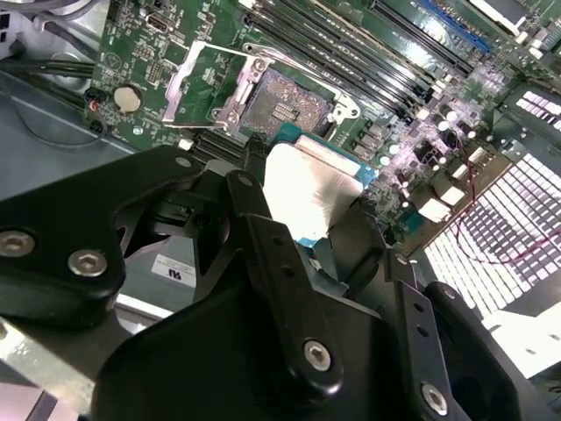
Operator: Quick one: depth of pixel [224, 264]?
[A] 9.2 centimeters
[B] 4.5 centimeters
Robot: A
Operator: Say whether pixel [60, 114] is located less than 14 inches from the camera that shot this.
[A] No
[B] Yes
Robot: B
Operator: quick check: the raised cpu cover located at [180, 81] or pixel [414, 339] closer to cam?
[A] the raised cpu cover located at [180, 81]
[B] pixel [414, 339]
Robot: B
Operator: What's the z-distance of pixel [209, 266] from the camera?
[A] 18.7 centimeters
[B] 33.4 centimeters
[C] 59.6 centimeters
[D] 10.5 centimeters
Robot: D
